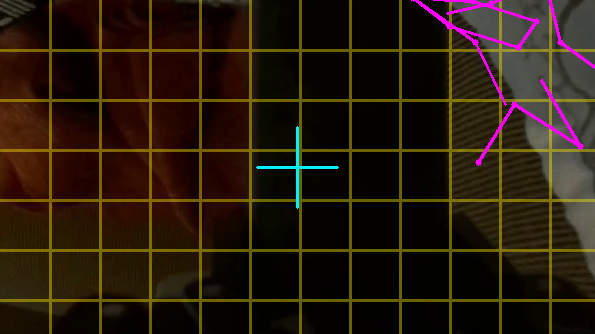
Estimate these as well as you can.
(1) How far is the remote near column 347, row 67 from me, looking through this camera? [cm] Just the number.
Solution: 14
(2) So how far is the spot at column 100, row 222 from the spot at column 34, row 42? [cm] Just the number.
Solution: 33
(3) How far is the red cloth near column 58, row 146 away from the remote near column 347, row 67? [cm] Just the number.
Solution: 55
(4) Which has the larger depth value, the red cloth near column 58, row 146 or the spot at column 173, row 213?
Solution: spot at column 173, row 213
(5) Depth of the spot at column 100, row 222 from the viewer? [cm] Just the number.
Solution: 87
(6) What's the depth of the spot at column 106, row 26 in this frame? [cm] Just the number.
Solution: 59
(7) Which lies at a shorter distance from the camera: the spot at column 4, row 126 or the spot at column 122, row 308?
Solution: spot at column 122, row 308
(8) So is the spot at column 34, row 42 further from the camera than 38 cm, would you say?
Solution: yes
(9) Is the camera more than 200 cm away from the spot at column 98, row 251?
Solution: no
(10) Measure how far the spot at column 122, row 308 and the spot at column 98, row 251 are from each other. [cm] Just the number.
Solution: 81
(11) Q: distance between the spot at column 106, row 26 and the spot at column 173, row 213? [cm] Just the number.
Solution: 26
